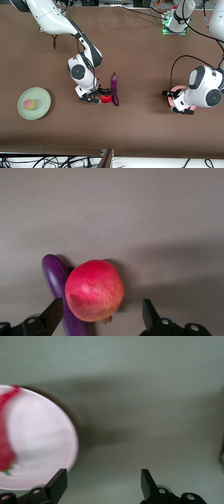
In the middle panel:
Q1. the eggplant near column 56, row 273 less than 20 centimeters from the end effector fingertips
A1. yes

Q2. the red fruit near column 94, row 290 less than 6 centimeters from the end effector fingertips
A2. yes

